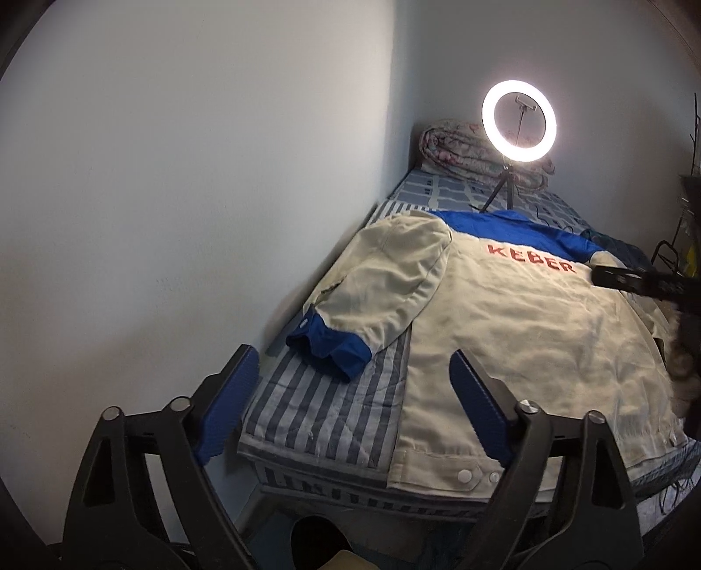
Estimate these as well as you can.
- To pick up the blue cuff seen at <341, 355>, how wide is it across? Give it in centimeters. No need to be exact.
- 6cm
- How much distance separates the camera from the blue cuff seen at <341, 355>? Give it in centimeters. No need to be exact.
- 31cm
